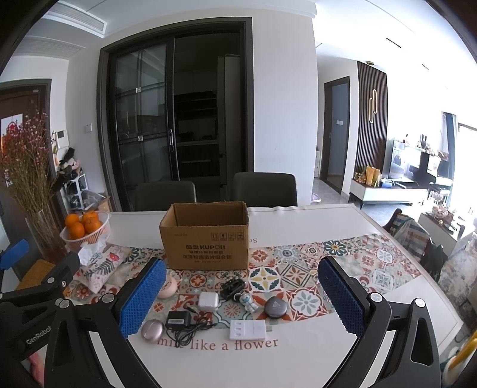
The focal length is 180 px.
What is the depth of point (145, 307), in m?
0.077
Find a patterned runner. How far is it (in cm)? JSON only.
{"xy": [352, 263], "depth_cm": 50.0}
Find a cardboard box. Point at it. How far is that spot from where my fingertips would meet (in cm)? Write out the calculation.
Where the fingertips would meet: pixel (242, 256), depth ≈ 12.9 cm
Cardboard box: pixel (206, 239), depth ≈ 45.2 cm
Forward = object depth - fingertip depth = 45.2 - 12.9 = 32.3 cm
Right of the fingertips ≈ -8.9 cm
Down from the fingertips ≈ 4.8 cm
Straight-line distance = √(forward² + right² + down²) = √(32.3² + (-8.9)² + 4.8²) = 33.8 cm
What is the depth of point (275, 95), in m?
1.365
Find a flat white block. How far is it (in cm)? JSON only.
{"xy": [247, 330], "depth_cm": 32.0}
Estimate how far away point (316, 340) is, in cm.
29.1
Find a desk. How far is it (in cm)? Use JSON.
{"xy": [298, 221], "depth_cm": 75.8}
